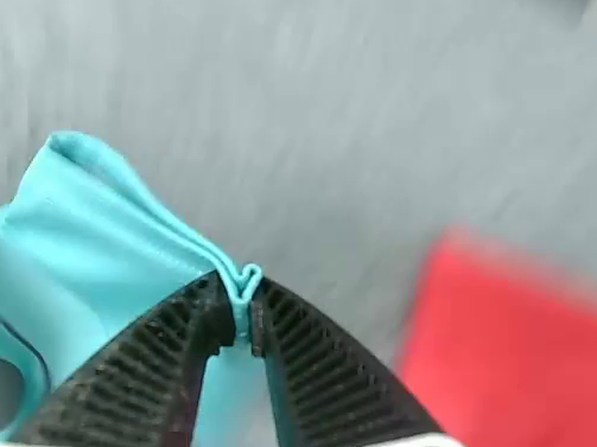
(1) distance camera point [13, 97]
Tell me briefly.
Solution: About 32.0 centimeters from the camera.
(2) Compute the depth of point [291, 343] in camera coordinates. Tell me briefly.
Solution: Somewhere near 11.0 centimeters.
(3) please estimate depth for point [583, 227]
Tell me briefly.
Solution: 34.9 centimeters, roughly.
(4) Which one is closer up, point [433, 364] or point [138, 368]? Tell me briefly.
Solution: Point [138, 368] is closer to the camera.
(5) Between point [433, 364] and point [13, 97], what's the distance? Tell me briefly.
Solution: Just about 29.5 centimeters.
